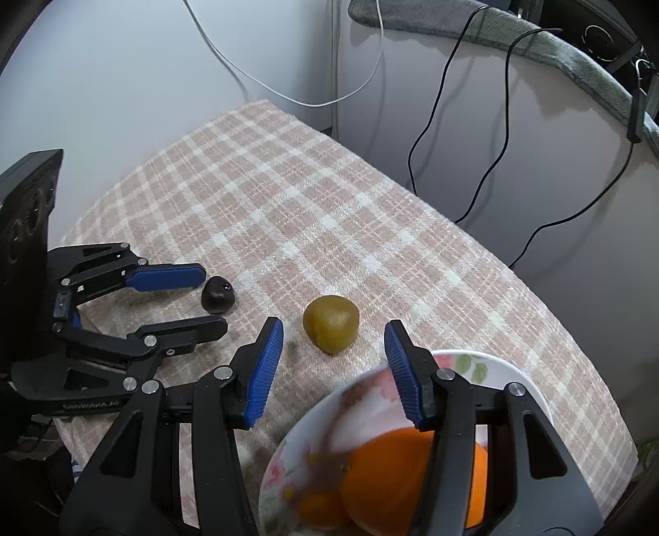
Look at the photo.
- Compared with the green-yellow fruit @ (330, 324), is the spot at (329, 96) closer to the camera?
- No.
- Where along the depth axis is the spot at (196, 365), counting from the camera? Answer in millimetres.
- Around 145 millimetres.
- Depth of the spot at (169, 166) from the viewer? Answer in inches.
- Around 9.8 inches.
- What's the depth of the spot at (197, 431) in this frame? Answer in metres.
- Around 0.048 metres.
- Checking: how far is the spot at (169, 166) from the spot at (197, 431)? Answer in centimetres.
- Around 30.5 centimetres.
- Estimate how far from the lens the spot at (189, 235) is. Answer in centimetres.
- Around 19.8 centimetres.
